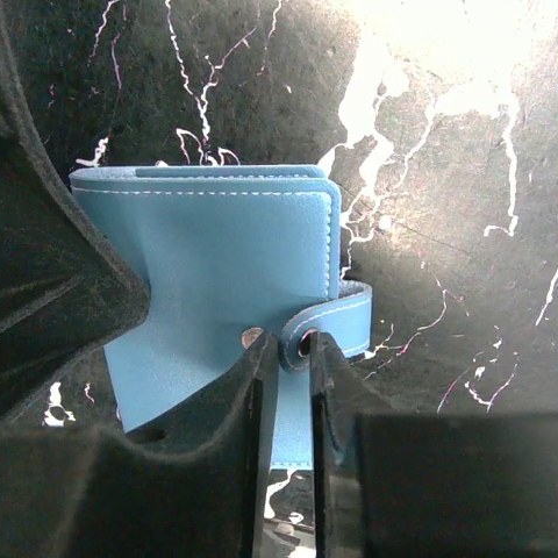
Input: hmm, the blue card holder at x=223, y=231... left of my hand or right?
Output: Left.
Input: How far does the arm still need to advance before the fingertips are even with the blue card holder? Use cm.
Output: 2.2 cm.
